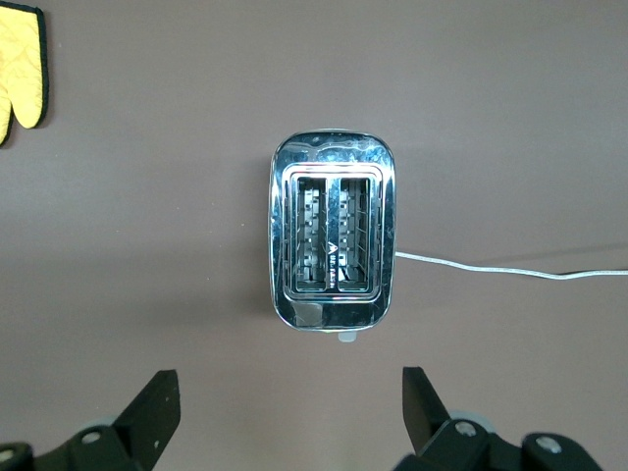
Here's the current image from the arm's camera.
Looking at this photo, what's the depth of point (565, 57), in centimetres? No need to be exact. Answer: Around 62 centimetres
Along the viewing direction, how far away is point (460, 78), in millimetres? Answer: Around 617 millimetres
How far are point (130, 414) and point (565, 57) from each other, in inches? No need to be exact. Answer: Around 30 inches
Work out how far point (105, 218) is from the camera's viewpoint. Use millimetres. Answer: Around 628 millimetres
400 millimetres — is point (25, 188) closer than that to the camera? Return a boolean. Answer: False
